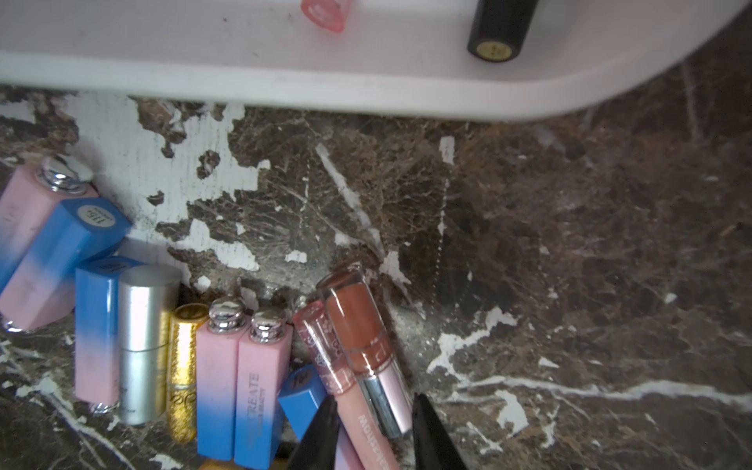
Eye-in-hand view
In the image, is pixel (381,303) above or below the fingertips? Above
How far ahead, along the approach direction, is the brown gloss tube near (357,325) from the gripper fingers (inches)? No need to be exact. About 1 inch
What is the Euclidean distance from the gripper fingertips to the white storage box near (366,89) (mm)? About 89 millimeters
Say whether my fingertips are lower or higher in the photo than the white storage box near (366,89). Lower
